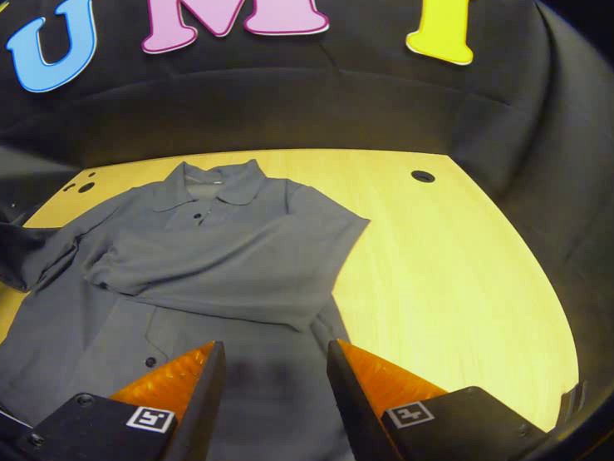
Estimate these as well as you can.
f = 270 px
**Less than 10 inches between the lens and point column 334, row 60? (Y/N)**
N

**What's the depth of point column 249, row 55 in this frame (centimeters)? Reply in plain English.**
Point column 249, row 55 appears at a camera distance of 39.9 centimeters.

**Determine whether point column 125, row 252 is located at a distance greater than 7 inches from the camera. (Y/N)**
Y

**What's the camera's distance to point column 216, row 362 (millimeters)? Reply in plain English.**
From the viewpoint of this photo, point column 216, row 362 is 112 millimeters away.

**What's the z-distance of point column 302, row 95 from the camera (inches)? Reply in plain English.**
The camera sees point column 302, row 95 at a depth of 19.5 inches.

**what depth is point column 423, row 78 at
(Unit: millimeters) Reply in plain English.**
From where the picture was taken, point column 423, row 78 is about 448 millimeters away.

